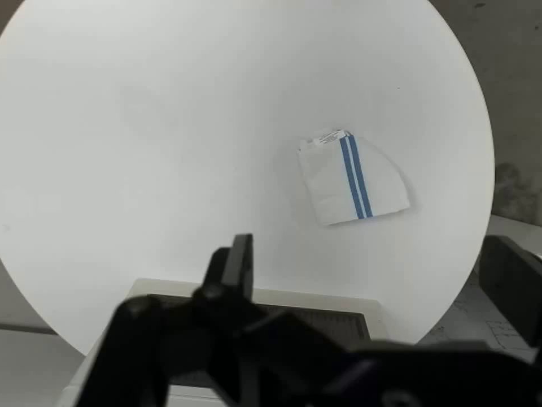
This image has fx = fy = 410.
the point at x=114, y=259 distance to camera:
0.783 m.
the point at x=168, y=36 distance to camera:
0.638 m.
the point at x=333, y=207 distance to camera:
0.697 m.
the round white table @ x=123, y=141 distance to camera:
0.702 m.
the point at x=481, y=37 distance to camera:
1.288 m.
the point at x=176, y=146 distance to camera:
0.698 m.
